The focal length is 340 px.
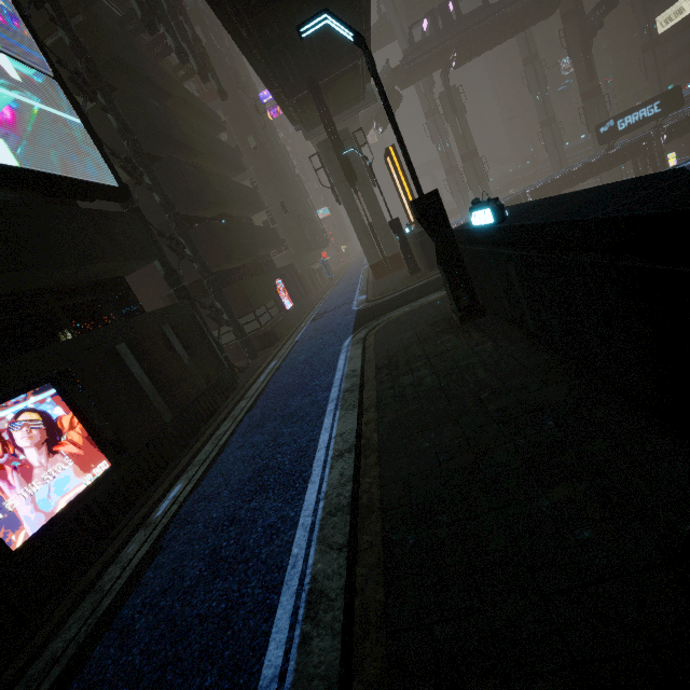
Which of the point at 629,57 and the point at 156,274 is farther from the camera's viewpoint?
the point at 629,57

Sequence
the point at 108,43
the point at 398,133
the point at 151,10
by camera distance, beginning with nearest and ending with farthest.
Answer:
the point at 398,133, the point at 108,43, the point at 151,10

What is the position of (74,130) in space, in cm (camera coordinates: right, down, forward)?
(-733, -581, 937)

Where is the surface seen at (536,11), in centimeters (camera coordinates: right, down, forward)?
(2082, -3630, 3753)

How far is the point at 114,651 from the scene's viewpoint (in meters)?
3.74

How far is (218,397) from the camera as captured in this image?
36.0ft

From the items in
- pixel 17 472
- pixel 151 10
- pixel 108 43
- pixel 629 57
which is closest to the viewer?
pixel 17 472

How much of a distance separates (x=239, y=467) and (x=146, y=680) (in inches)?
133

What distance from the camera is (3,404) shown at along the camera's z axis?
557 centimetres

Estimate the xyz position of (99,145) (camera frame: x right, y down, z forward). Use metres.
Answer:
(-7.14, -5.82, 10.05)

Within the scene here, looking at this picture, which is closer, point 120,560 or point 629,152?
point 120,560

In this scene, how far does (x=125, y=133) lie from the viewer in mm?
13539

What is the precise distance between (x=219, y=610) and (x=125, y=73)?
67.1 ft

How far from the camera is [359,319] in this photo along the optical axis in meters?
14.0

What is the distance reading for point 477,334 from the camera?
285 inches

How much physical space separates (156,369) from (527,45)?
225 ft

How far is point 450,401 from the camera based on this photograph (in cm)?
532

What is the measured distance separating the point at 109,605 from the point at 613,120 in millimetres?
48087

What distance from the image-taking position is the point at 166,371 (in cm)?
927

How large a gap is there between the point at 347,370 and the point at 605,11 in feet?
175

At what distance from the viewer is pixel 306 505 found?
4570 millimetres

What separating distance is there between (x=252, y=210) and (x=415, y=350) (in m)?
21.6

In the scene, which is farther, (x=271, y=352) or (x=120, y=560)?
(x=271, y=352)
